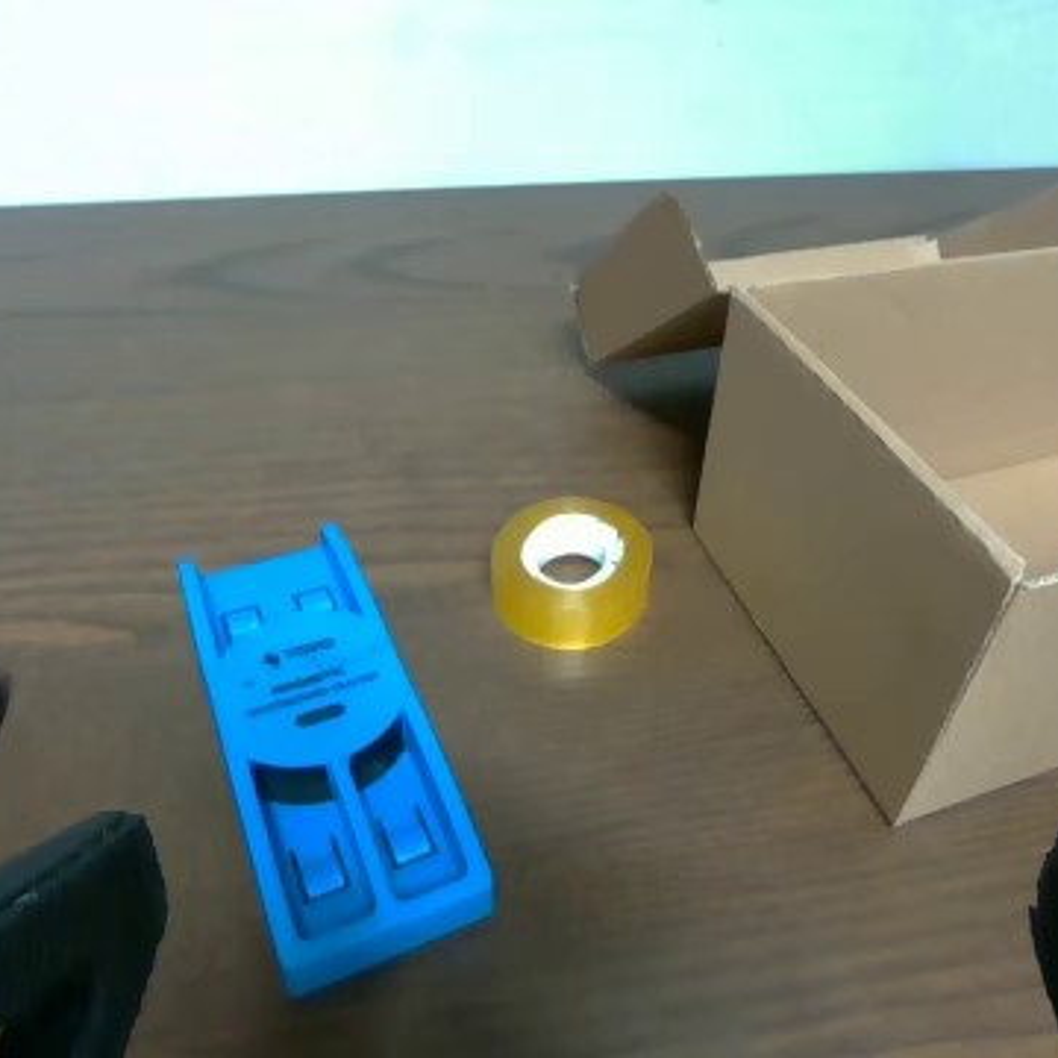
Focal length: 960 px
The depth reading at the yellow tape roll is thirty-one centimetres.
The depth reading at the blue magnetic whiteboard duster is twenty-three centimetres.
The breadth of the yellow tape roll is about five centimetres.
